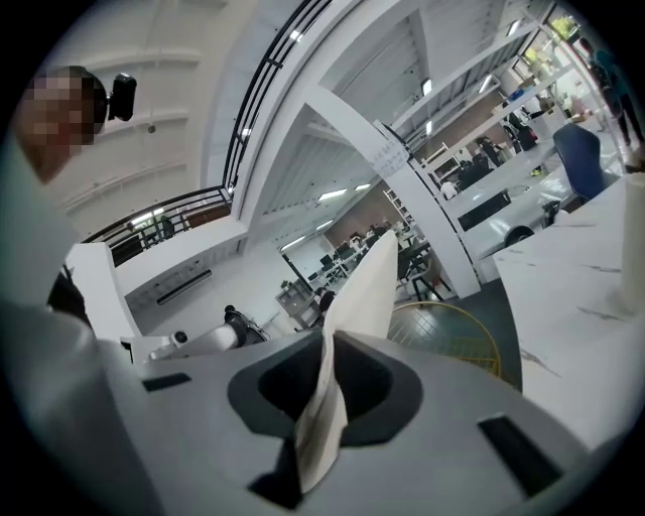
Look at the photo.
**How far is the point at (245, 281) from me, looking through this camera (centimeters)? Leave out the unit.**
329.0

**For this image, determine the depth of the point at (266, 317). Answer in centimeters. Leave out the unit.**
318.0

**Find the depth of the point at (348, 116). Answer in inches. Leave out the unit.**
37.9

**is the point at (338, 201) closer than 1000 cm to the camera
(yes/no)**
Yes

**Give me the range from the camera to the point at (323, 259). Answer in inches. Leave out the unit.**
224.2

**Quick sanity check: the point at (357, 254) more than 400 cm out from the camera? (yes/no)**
Yes

